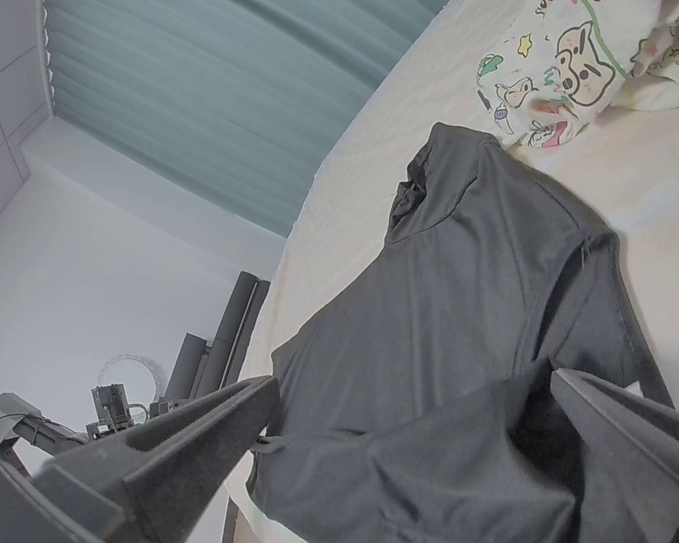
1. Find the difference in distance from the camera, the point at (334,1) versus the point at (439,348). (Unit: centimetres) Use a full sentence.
The depth of the point at (334,1) exceeds that of the point at (439,348) by 86.3 centimeters.
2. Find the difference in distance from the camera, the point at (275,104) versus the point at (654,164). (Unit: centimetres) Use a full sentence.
The depth of the point at (275,104) exceeds that of the point at (654,164) by 156.7 centimeters.
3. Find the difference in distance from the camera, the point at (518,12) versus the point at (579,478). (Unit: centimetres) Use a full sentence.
The depth of the point at (518,12) exceeds that of the point at (579,478) by 18.3 centimeters.
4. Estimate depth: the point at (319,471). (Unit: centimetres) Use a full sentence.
The camera depth at the point at (319,471) is 30.9 centimeters.
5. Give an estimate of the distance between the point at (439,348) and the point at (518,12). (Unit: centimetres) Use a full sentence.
The point at (439,348) and the point at (518,12) are 45.8 centimeters apart.
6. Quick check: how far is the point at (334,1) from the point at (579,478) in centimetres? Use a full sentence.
The actual distance between the point at (334,1) and the point at (579,478) is close to 167.0 centimeters.
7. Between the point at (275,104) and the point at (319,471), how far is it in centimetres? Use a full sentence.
Going straight from the point at (319,471) to the point at (275,104) covers 185.4 centimeters.
